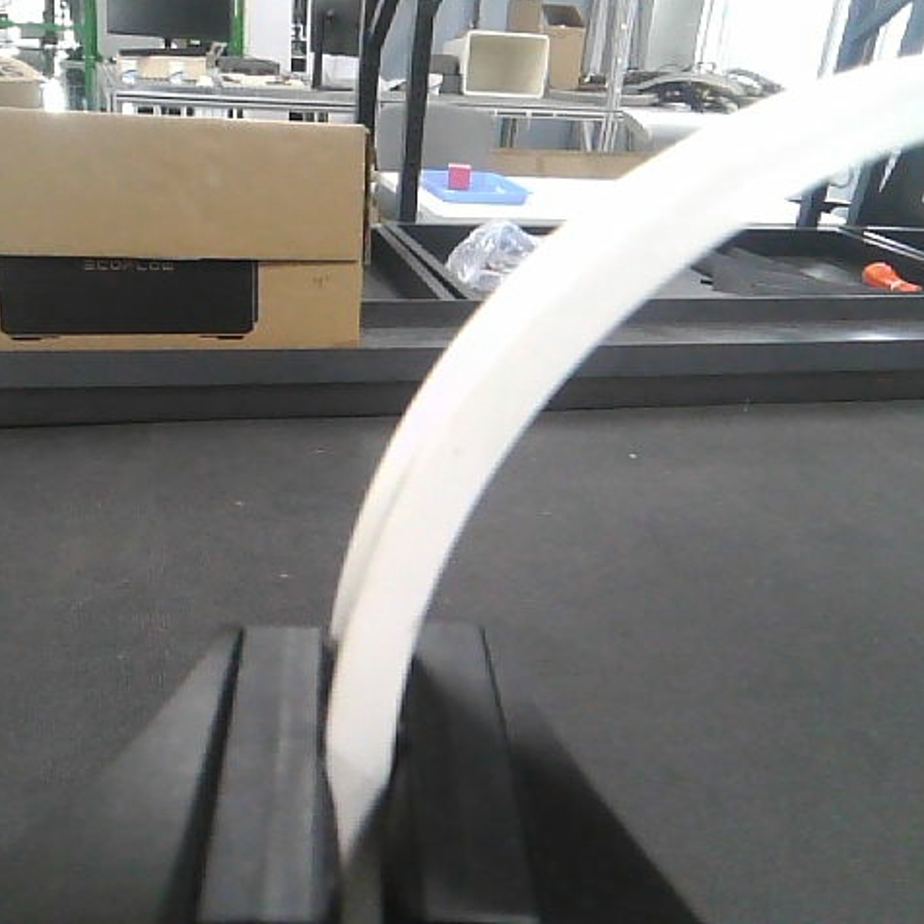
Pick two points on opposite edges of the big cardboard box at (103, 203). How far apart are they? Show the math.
Actual size ≈ 20.9 cm
Edges: (103, 115), (103, 346)
Size in pixels = 346 − 115 = 231 px
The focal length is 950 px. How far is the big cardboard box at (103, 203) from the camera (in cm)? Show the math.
Depth = focal length × actual size / size in pixels = 950 × 20.9 / 231 = 86.0 cm
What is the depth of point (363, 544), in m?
0.10
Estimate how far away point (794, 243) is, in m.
2.14
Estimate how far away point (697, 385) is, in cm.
105.5
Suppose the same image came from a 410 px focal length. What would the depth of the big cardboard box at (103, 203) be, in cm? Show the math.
Depth = focal length × actual size / size in pixels = 410 × 20.9 / 231 = 37.1 cm
